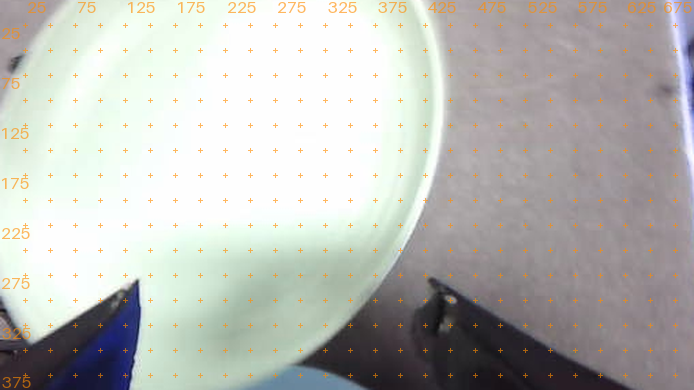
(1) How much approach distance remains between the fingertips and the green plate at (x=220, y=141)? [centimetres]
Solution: ~14.7 cm
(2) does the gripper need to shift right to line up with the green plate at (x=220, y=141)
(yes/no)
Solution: no
